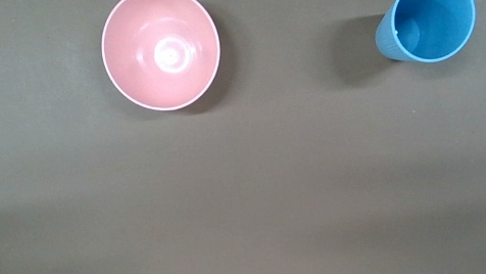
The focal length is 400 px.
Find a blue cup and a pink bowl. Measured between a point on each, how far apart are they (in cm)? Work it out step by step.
Blue cup: at (429, 23), depth ≈ 46.3 cm
Pink bowl: at (161, 38), depth ≈ 48.3 cm
Offset across the image ≈ 32.0 cm
Depth offset = 48.3 - 46.3 = 2.0 cm
Total distance = √(offset across the image² + depth offset²) = √(32.0² + 2.0²) = 32.1 cm
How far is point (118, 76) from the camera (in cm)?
46.8
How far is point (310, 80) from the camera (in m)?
0.505
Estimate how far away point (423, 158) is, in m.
0.522
